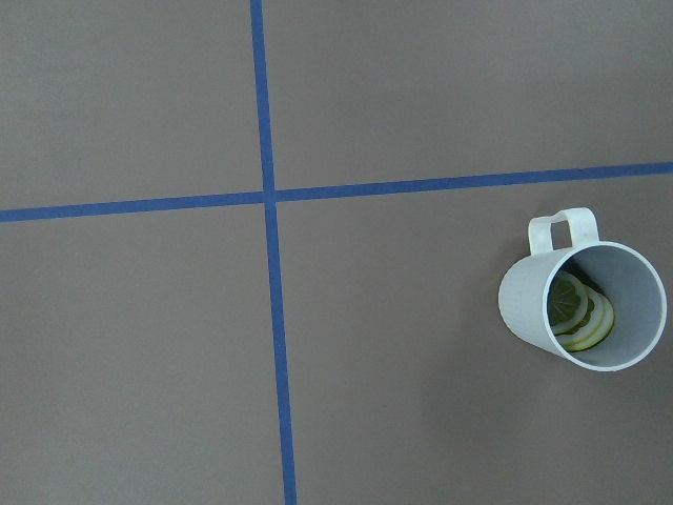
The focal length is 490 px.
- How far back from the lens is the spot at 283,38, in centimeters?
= 42.0
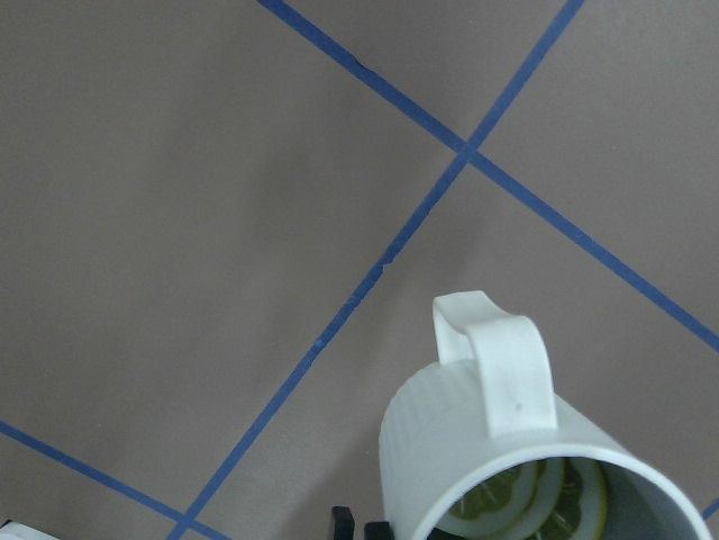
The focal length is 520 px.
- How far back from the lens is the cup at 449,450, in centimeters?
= 15.6
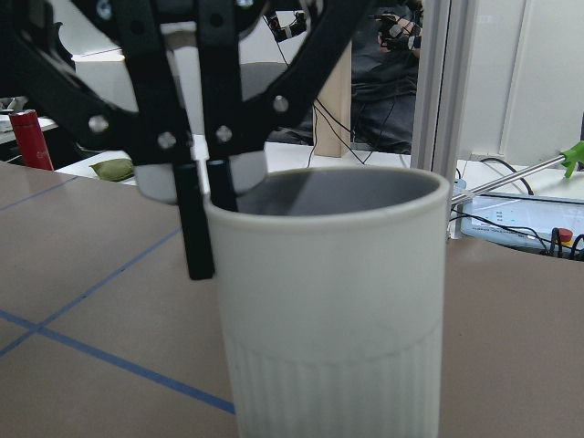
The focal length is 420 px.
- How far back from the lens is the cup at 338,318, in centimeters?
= 13.2
